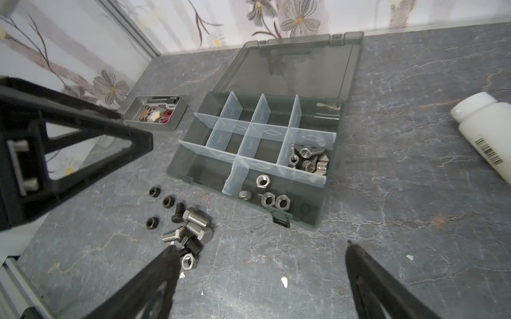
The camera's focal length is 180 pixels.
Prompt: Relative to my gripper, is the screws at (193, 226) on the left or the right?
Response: Left.

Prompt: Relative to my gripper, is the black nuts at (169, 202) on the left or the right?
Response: Left.

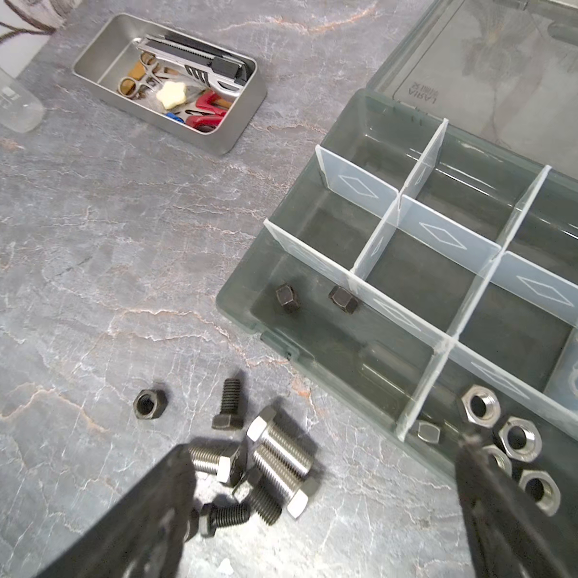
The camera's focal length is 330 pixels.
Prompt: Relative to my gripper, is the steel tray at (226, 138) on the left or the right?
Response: Left.

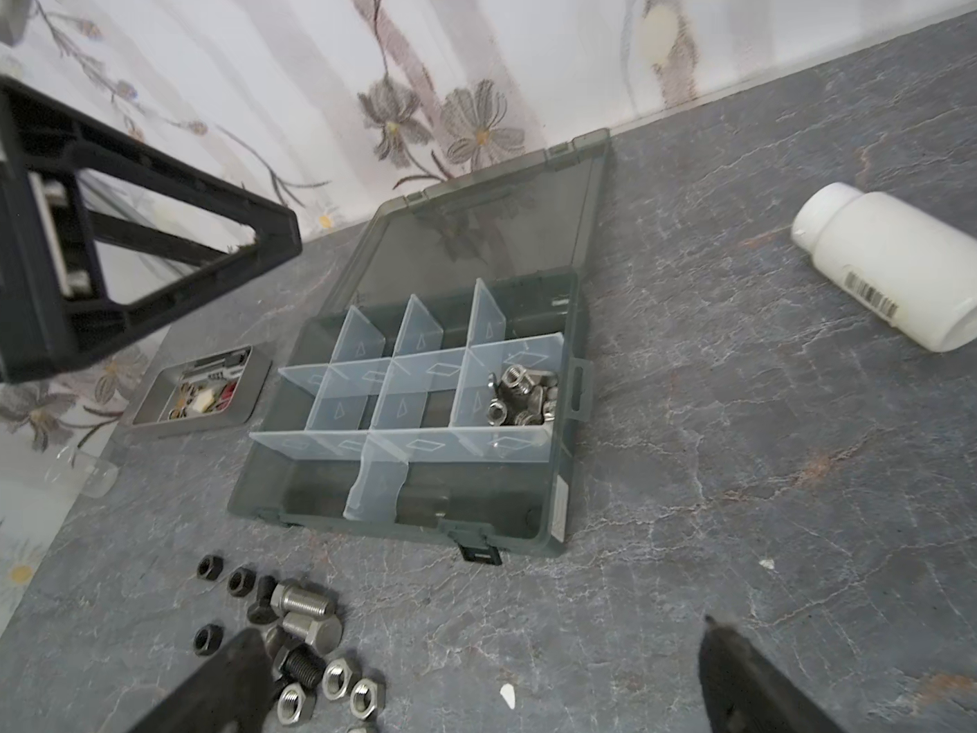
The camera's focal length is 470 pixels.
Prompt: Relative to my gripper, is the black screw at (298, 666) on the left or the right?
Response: Left.

